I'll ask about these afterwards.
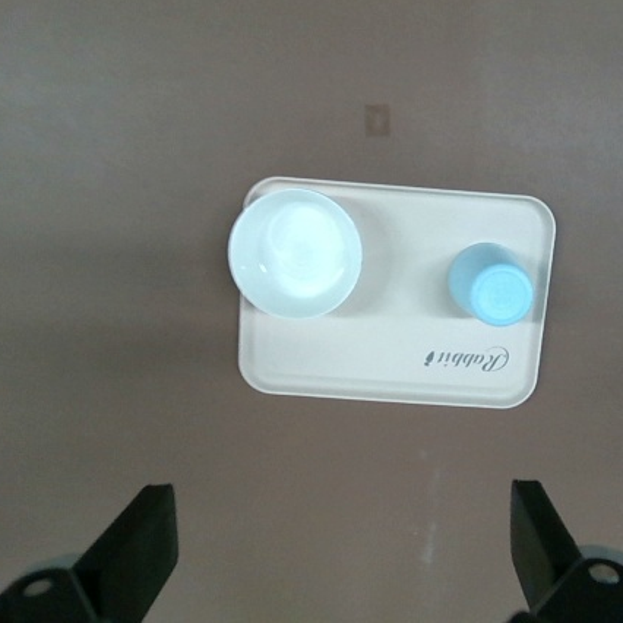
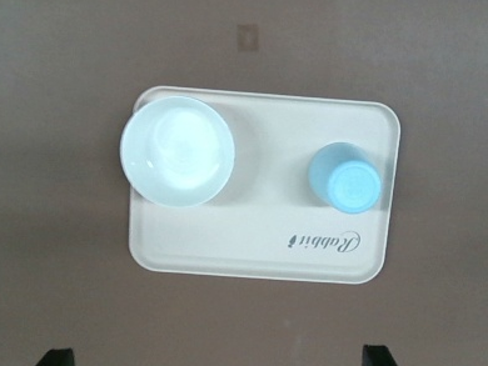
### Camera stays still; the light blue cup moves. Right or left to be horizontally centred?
Left.

